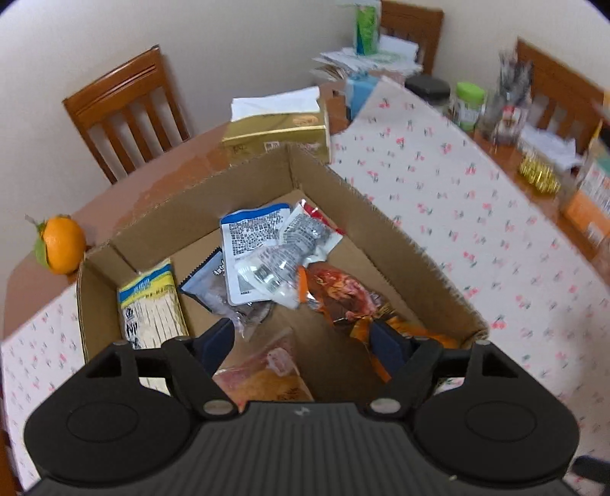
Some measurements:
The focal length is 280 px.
Of the surface at x=395, y=62 and the cardboard box at x=381, y=229, which is a longer way from the camera? surface at x=395, y=62
Of the yellow-blue packet at x=153, y=305 and the surface at x=451, y=289, which is a longer way from the camera? yellow-blue packet at x=153, y=305
Of the surface at x=396, y=311 and the surface at x=272, y=33, which is a longer way from the camera? surface at x=272, y=33
Of the surface at x=268, y=41 and the red-orange packet at x=343, y=290, which is a longer way from the camera? surface at x=268, y=41
Of the surface at x=296, y=305 and the surface at x=466, y=322, which is a longer way from the camera? surface at x=296, y=305
Using depth, how far is the yellow-blue packet at x=153, y=305 from the red-orange packet at x=343, y=290 (cm)? 17.2
